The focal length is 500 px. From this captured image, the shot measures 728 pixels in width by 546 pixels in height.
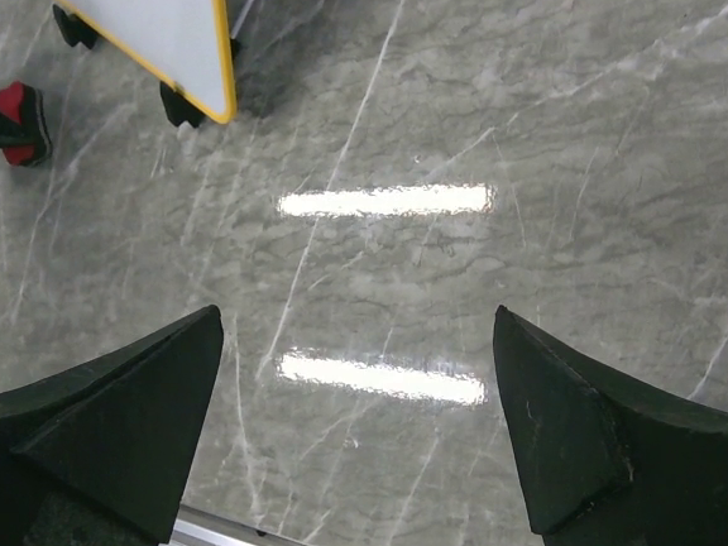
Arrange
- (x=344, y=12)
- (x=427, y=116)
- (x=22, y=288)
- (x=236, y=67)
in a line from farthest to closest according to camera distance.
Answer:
(x=22, y=288) → (x=236, y=67) → (x=344, y=12) → (x=427, y=116)

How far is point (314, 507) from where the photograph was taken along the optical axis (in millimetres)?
331

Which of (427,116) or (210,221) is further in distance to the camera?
(210,221)

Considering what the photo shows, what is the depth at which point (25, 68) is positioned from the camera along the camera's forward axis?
0.469m

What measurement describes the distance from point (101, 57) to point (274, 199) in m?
0.225

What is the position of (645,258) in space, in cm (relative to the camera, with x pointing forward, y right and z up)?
(24.3, 14.0, 0.7)

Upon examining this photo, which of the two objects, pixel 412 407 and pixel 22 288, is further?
pixel 22 288

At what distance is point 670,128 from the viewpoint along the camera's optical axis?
237mm

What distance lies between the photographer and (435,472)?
0.293 meters

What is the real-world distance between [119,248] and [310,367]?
20.2 centimetres

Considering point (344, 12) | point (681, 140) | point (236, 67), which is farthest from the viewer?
point (236, 67)

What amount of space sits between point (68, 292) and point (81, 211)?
7.3 centimetres

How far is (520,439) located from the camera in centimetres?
12.1

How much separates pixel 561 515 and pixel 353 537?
0.848 feet

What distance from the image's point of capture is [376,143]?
12.09 inches

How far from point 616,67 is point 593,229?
0.083 metres

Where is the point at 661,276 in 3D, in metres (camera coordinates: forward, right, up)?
(0.240, 0.146, -0.002)

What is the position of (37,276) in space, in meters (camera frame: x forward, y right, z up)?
(0.461, -0.302, -0.003)

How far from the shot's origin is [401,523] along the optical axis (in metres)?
0.303

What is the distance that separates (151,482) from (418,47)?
0.890 feet

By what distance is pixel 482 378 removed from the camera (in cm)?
28.0

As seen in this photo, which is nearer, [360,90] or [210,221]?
[360,90]

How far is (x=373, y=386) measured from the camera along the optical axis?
0.310m
